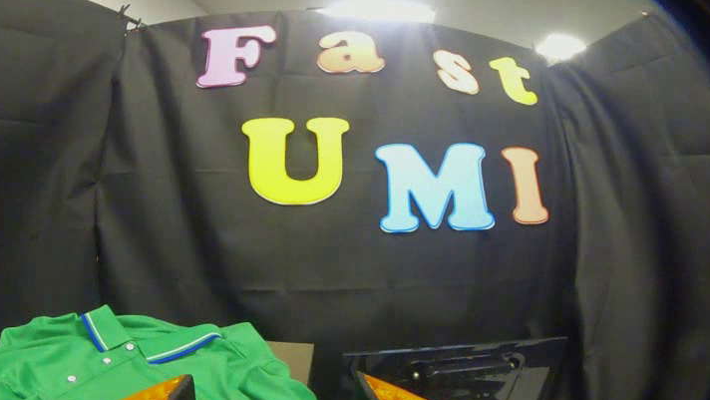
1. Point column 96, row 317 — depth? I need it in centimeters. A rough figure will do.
roughly 28 centimeters
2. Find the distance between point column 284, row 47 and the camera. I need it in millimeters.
roughly 1061 millimeters
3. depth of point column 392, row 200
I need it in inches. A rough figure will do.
roughly 39 inches
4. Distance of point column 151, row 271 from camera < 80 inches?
yes
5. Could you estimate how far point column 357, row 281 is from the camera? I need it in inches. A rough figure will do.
roughly 36 inches
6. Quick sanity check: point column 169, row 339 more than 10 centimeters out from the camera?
yes
